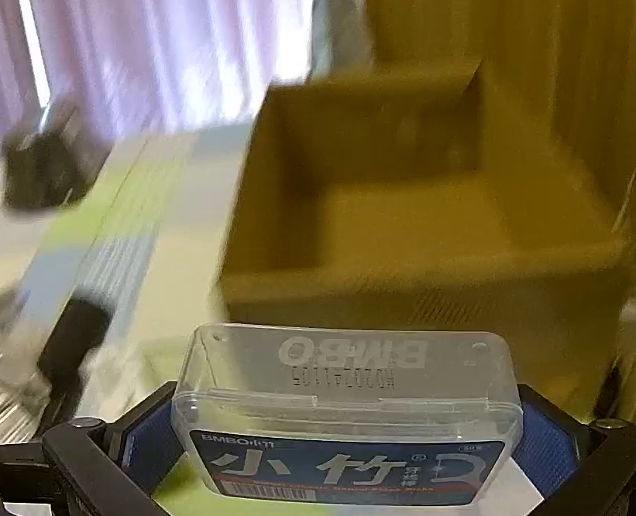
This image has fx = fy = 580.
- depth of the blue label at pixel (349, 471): 12 centimeters
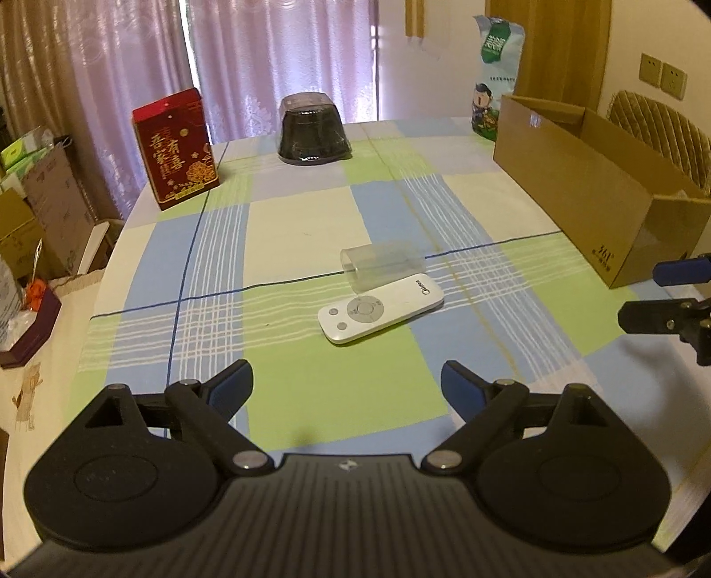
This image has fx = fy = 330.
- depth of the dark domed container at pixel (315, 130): 50 centimeters
